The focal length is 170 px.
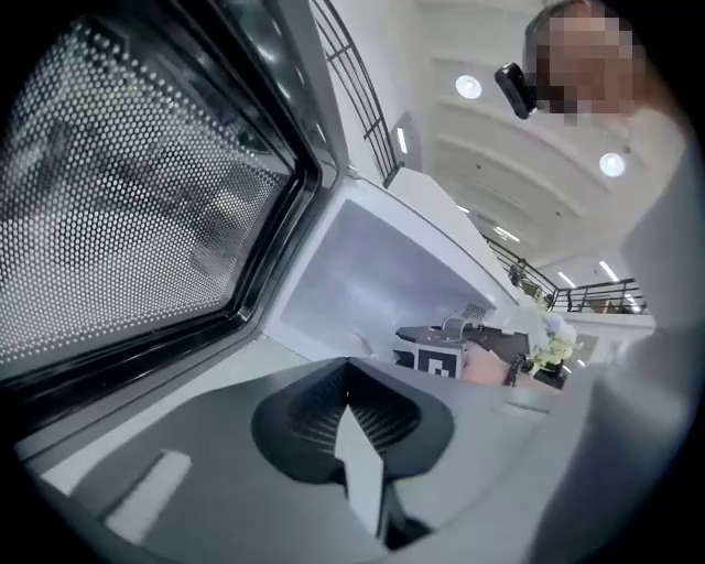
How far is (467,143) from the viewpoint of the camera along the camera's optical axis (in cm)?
295.2

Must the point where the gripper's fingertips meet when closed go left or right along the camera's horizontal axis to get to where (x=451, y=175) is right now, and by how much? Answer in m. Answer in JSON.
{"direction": "right", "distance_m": 2.994}

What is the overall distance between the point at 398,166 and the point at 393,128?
909 millimetres

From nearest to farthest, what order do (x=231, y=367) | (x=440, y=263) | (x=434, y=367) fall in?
1. (x=434, y=367)
2. (x=231, y=367)
3. (x=440, y=263)

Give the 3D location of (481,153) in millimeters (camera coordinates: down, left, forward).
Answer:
(-3180, -3339, 2905)

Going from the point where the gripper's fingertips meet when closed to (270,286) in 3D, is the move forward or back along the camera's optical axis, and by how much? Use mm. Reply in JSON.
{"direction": "forward", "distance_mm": 50}

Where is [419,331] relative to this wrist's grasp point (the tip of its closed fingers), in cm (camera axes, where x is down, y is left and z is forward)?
(2.8, -10.1, 13.3)

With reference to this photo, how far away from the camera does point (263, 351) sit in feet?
0.673

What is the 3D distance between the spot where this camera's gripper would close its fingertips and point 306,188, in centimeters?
14.1

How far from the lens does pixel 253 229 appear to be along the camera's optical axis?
12.2 cm

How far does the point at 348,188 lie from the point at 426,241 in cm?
11.4

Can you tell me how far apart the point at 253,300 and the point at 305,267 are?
7.6cm

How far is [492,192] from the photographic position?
3.506m

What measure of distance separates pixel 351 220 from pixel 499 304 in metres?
0.267

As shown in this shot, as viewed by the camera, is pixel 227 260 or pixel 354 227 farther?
pixel 354 227

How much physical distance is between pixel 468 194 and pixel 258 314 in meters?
6.044

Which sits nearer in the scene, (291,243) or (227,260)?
(227,260)

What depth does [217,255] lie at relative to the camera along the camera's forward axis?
0.101 metres

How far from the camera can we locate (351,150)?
2273mm

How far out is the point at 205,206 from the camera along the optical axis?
0.072m

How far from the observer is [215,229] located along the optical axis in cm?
8.8

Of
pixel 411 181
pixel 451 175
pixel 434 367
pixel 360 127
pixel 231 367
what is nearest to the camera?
pixel 434 367

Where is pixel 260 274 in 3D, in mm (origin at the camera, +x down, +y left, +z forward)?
(-4, 84, 145)

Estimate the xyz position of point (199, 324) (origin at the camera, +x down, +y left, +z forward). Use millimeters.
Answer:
(37, 123, 106)

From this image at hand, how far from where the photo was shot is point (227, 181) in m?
0.074

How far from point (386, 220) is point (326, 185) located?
81mm
